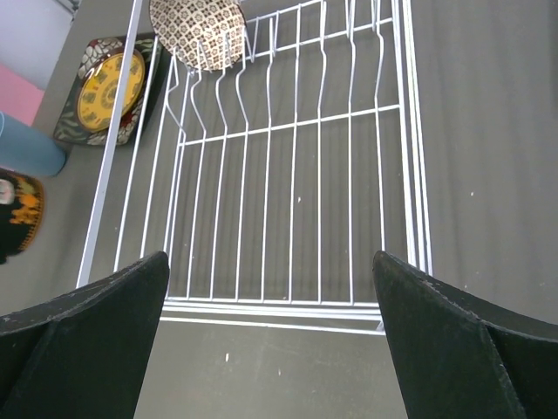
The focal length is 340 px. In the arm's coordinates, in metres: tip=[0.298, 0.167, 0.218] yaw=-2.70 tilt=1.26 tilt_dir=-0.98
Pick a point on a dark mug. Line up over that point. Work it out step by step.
Dark mug: pixel (22, 195)
Going straight down, the gripper lands at: (359, 302)
Offset right in the image ≈ -0.349 m
Offset up in the image ≈ 0.118 m
Image right, in the arm's axes = (cos(yaw), sin(yaw)) = (cos(-2.70), sin(-2.70)) = (-0.904, -0.427)
Image up, in the arm's axes = (-sin(yaw), cos(yaw)) = (0.427, -0.904)
Move = offset right × image right + offset up × image up = -0.349 × (-0.904, -0.427) + 0.118 × (0.427, -0.904) = (0.366, 0.042) m
Goal = tip + move = (0.298, 0.167) + (0.366, 0.042) = (0.664, 0.209) m
Length of the move = √(0.366² + 0.042²) = 0.368 m
Lined up to begin with (within 0.02 m)? 0.368 ≥ 0.02, so no
